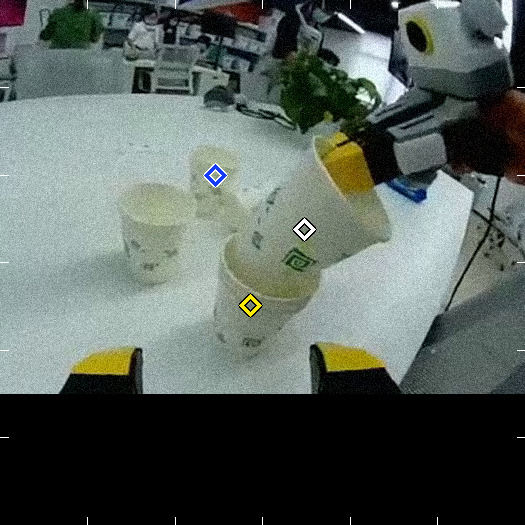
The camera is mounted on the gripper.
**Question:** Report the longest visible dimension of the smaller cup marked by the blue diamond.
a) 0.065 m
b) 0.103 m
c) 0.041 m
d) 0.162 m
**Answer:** b

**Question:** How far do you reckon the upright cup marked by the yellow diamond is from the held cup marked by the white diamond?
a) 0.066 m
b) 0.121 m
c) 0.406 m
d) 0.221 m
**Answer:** a

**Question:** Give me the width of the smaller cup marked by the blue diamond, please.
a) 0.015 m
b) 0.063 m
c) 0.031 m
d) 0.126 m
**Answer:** b

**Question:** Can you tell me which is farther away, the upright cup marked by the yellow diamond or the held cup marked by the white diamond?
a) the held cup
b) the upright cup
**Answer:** b

